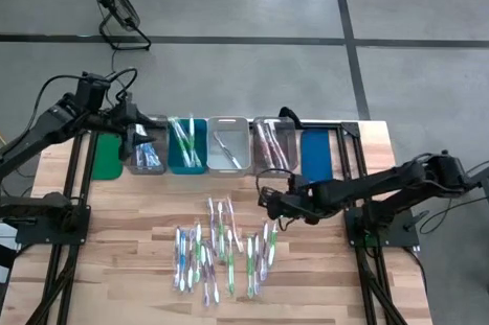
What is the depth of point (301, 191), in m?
0.804
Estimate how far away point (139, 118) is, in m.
0.893
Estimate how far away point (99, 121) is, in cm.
81.1
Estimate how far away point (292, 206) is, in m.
0.791
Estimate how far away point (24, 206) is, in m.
0.790
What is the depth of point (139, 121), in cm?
90.6
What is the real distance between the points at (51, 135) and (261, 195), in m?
0.536
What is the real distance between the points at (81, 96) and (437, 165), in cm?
78.9
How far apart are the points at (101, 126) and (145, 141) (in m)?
0.121
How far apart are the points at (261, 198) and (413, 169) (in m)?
0.363
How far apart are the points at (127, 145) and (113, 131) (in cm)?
5.8
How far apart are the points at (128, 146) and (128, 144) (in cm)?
0.6
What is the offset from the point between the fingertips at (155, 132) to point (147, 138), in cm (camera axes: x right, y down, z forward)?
-1.7, 2.1, -3.4
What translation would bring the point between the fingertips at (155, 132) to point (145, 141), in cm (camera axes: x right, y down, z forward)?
-2.4, 2.8, -2.4
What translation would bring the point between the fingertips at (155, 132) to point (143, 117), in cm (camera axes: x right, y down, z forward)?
-2.8, -3.7, -1.9
